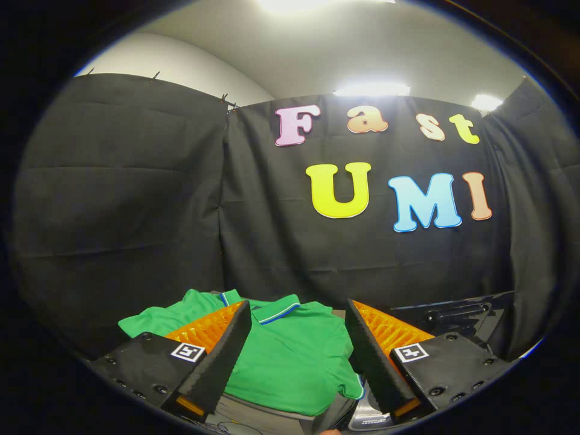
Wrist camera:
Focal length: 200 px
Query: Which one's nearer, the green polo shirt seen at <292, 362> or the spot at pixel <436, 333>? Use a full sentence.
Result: For the green polo shirt seen at <292, 362> versus the spot at pixel <436, 333>, closer to the camera is the green polo shirt seen at <292, 362>.
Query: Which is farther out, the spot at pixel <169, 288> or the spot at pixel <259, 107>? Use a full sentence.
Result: Comparing the spot at pixel <259, 107> and the spot at pixel <169, 288>, the more distant object is the spot at pixel <259, 107>.
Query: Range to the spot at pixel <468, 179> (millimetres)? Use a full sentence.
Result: Measured from the camera, the spot at pixel <468, 179> is 722 mm away.
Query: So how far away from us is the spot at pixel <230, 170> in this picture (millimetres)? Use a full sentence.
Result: From the viewpoint of this photo, the spot at pixel <230, 170> is 1050 mm away.
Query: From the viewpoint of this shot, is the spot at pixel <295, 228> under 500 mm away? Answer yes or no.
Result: no
